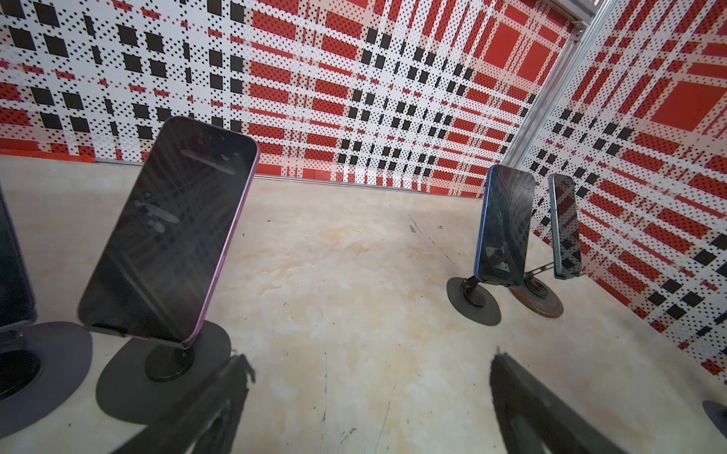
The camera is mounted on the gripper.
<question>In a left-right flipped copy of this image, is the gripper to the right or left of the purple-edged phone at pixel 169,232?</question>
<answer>Left.</answer>
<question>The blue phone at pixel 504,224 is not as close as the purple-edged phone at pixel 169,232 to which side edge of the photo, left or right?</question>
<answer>Left.</answer>
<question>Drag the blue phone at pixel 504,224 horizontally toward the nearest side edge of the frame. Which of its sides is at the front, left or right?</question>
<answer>Right.</answer>
